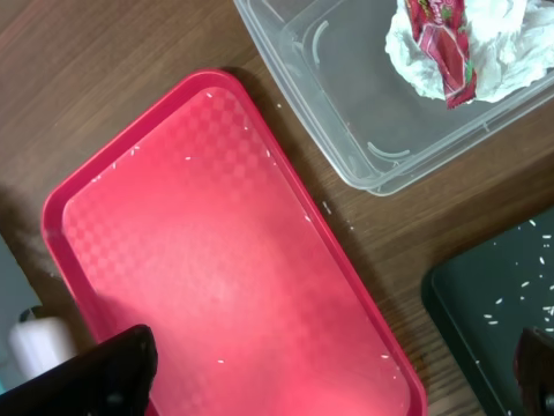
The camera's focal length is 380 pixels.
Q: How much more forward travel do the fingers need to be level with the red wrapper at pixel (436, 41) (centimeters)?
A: 25.2 cm.
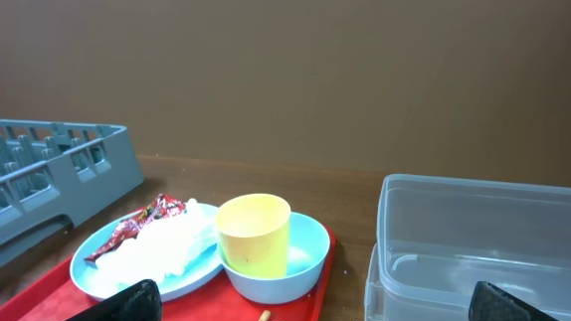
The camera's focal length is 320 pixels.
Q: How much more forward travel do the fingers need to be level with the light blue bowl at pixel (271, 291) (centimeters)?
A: 16.4 cm.
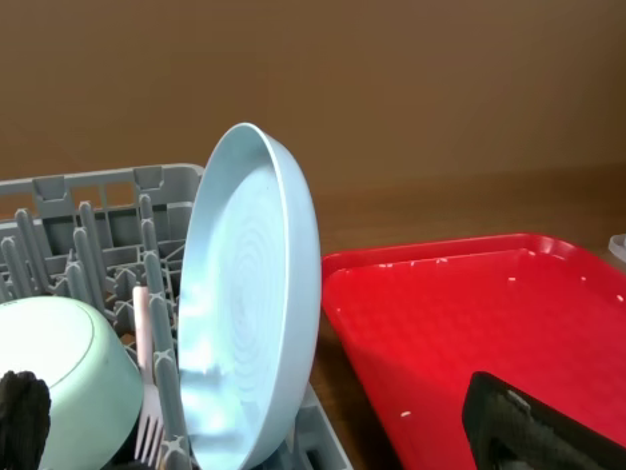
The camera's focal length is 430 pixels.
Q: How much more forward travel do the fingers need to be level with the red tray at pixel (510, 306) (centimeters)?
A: 25.9 cm.
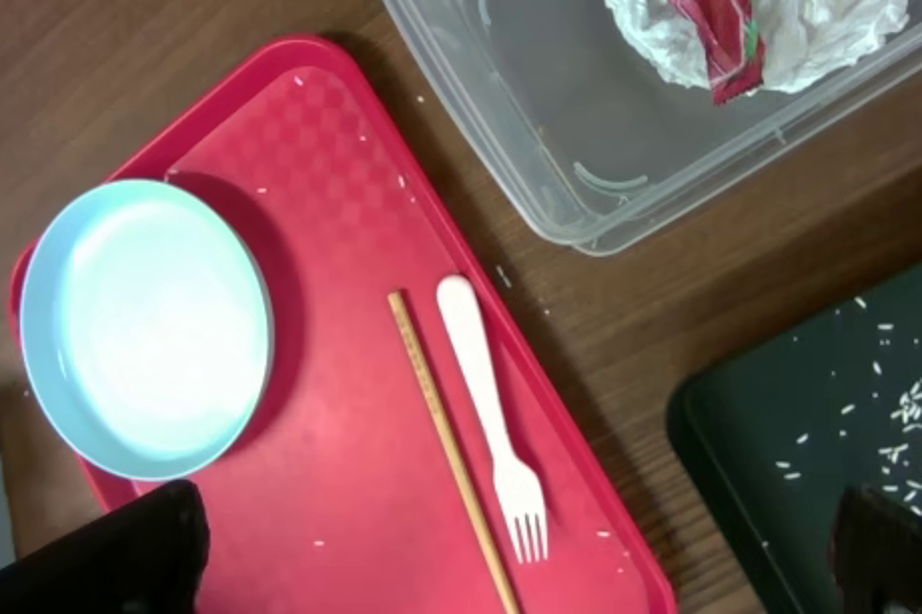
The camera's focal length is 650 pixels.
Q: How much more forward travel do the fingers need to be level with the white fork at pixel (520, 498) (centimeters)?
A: 20.2 cm.
